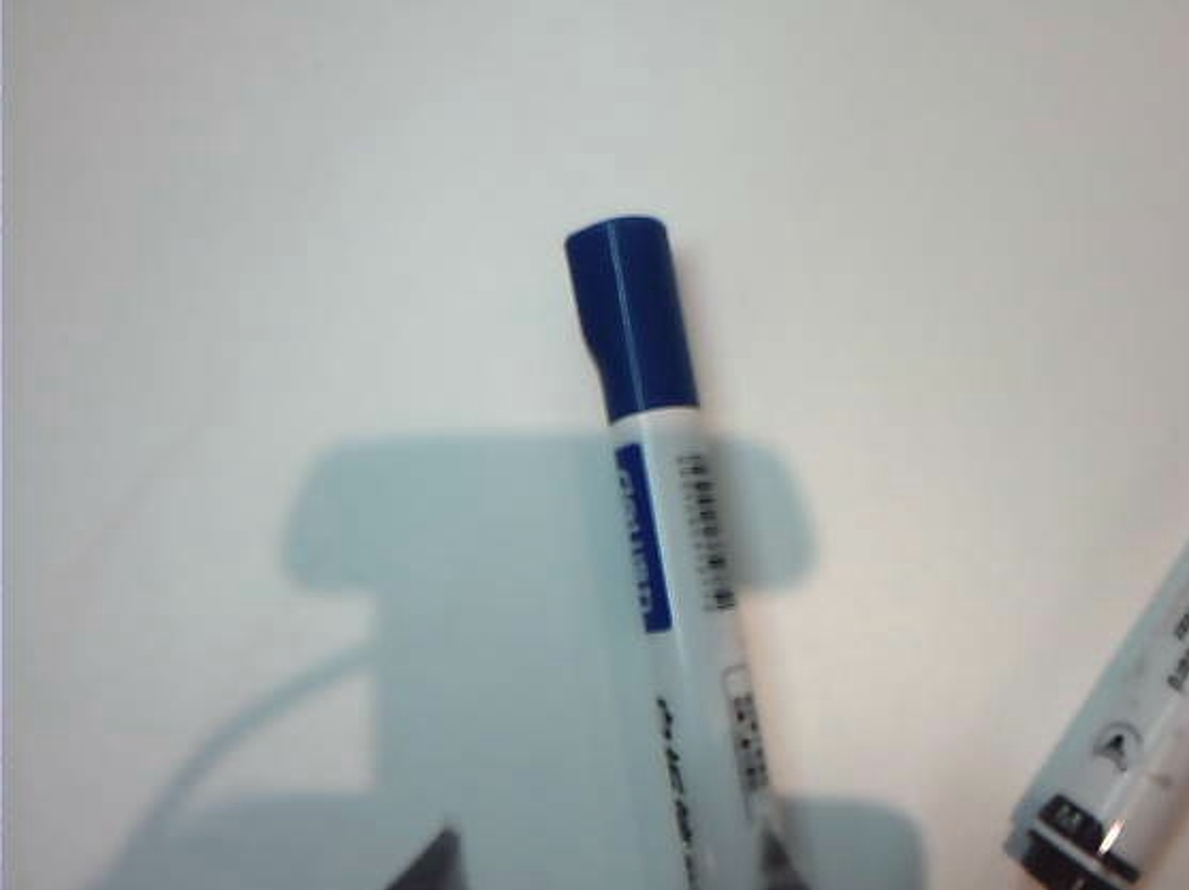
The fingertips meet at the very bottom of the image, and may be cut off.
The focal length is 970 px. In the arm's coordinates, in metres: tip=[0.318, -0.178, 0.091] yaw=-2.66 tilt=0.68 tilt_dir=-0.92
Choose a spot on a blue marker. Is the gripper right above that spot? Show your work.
Blue marker: pixel (620, 255)
Going straight down, the gripper lands at: (682, 791)
Error right in the image ≈ -0.011 m
Error up in the image ≈ 0.080 m
Image right, in the arm's axes = (cos(yaw), sin(yaw)) = (cos(-2.66), sin(-2.66)) = (-0.886, -0.463)
Image up, in the arm's axes = (-sin(yaw), cos(yaw)) = (0.463, -0.886)
Move = error right · image right + error up · image up = -0.011 · (-0.886, -0.463) + 0.080 · (0.463, -0.886) = (0.047, -0.066) m
Target = tip + move = (0.318, -0.178) + (0.047, -0.066) = (0.365, -0.244) m
Distance to move = √(0.047² + (-0.066)²) = 0.081 m
Lined up (within 0.02 m)? 0.081 ≥ 0.02, so no
